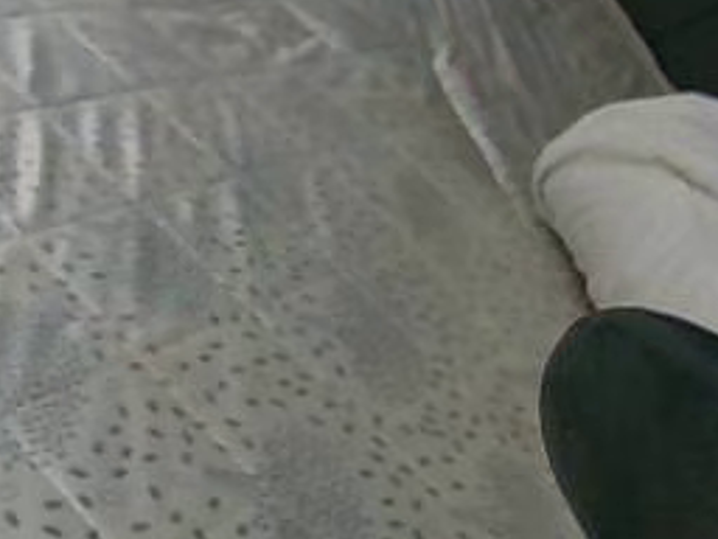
(1) At what distance from the camera does the point at (x=4, y=60) appear?
Solution: ~74.9 centimetres
(2) When you look at this picture and think about how far things are from the camera, which would you say is nearer, the point at (x=663, y=242) or the point at (x=509, y=122)?
Solution: the point at (x=663, y=242)
(3) What is the distance between the camera and the point at (x=242, y=26)?
Solution: ~96.0 centimetres
(4) Estimate, in the real 3D scene, the distance from the point at (x=4, y=60) to the point at (x=63, y=369).
Solution: ~27.9 centimetres
(5) The point at (x=682, y=414) vs the point at (x=51, y=444), which is nearer the lens?
Solution: the point at (x=682, y=414)
(6) How far is the point at (x=663, y=242) from the point at (x=682, y=414)?
Solution: ~74.3 centimetres
(7) From the camera, how far is the point at (x=63, y=369)?
Solution: ~56.9 centimetres
